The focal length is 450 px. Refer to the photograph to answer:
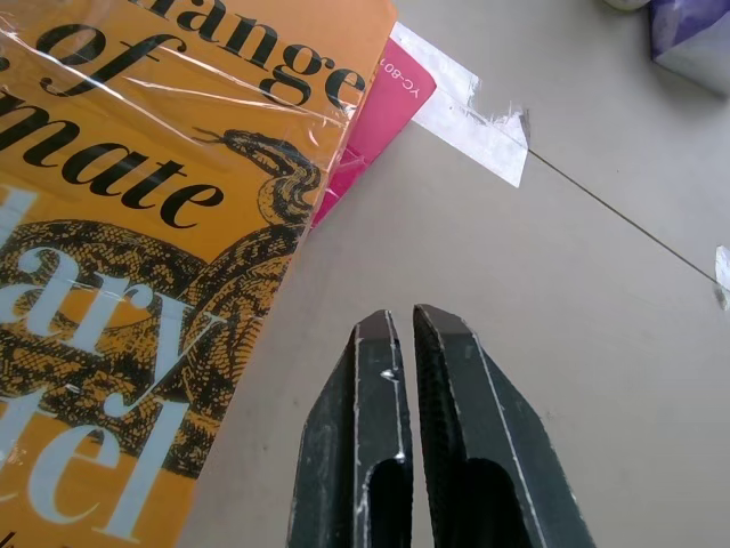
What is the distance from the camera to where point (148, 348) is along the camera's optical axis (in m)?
0.108

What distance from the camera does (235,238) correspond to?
12.3 centimetres

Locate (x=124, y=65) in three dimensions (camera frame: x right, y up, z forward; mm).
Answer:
(-67, 60, 127)

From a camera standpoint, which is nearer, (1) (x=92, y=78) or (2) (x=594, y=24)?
(1) (x=92, y=78)

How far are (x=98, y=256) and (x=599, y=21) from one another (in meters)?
0.365

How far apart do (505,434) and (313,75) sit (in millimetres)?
130

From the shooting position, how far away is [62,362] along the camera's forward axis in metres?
0.101

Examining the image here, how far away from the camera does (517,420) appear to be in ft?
0.212

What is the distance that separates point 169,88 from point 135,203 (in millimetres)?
38

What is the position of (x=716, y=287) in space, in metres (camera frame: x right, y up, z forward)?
(0.242, -0.008, 0.298)

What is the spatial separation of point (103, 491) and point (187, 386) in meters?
0.027

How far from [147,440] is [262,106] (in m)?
0.099

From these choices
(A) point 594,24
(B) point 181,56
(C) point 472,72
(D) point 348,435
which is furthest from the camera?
(A) point 594,24

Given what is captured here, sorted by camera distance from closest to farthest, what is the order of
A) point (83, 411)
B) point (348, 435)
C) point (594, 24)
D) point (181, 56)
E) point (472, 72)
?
point (348, 435) → point (83, 411) → point (181, 56) → point (472, 72) → point (594, 24)

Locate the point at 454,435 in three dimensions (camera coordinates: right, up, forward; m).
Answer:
(0.013, -0.022, 0.062)

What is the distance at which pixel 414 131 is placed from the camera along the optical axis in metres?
0.226

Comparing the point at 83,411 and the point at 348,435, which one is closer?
the point at 348,435

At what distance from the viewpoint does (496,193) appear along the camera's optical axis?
9.32 inches

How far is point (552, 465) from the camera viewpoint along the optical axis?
2.38 inches

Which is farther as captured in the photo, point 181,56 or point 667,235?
point 667,235

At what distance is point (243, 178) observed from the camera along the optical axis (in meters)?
0.129

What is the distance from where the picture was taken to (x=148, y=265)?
0.114 m

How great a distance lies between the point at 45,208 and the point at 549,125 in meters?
0.260
